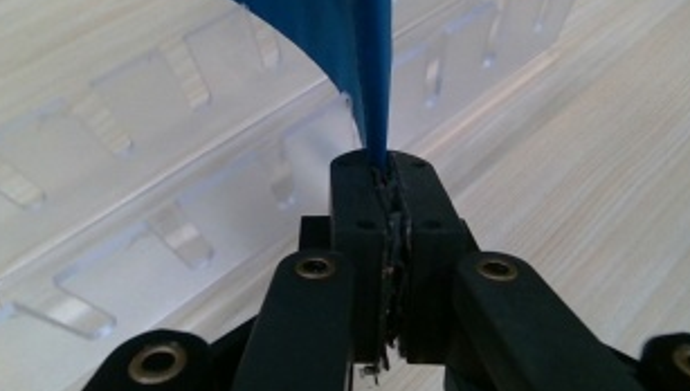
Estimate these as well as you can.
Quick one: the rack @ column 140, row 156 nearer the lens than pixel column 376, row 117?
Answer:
no
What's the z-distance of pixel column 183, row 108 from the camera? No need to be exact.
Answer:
21 cm
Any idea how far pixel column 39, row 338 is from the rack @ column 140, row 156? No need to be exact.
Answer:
9 cm
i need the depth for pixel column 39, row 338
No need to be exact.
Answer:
14 cm
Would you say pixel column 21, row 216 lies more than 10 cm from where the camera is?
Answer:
yes
